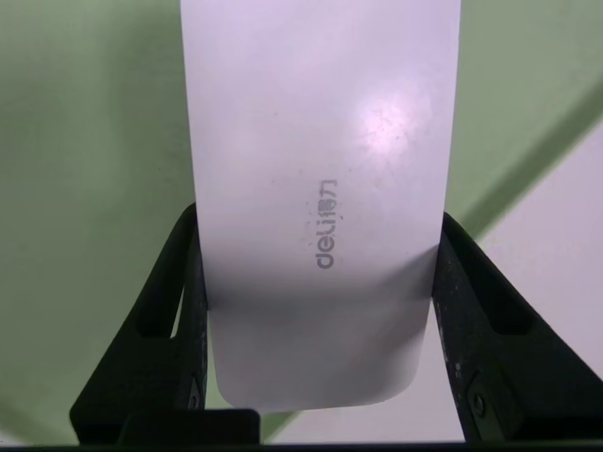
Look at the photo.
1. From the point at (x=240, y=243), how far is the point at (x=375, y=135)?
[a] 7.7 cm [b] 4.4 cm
b
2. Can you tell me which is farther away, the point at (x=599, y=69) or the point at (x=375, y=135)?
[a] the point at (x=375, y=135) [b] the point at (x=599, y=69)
b
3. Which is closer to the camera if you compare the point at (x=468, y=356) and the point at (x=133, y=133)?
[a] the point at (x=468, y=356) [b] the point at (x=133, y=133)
a
